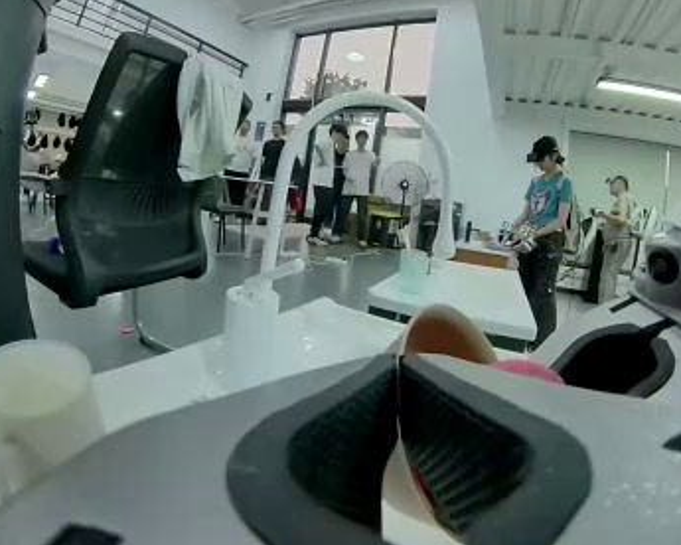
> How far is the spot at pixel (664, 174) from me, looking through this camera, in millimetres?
2731 mm
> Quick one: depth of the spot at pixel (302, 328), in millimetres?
496 mm
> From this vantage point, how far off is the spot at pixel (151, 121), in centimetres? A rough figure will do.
60 cm
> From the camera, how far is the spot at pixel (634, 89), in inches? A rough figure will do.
73 in
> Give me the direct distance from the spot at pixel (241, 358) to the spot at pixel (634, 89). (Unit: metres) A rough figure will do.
4.08 m
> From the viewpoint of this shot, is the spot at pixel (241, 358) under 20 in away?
yes
